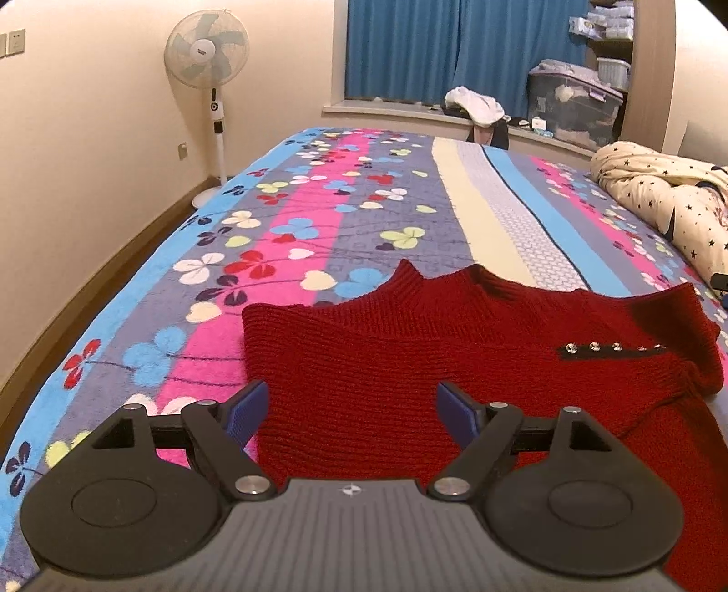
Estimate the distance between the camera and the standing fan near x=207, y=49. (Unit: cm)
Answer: 117.0 cm.
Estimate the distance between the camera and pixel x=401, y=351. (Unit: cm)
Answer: 28.6 cm.
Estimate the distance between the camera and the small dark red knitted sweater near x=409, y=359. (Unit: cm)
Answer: 28.0 cm.
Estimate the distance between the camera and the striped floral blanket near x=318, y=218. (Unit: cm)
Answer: 54.4 cm.
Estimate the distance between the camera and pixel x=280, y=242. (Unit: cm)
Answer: 47.2 cm.
